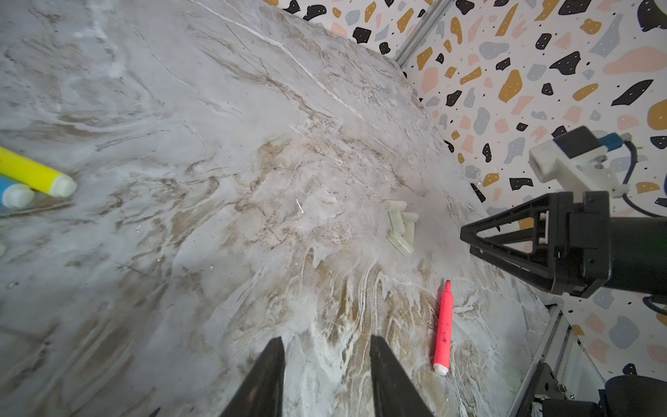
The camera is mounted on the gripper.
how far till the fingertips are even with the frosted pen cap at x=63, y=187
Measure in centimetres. 9.0 cm
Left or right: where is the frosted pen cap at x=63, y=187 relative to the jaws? left
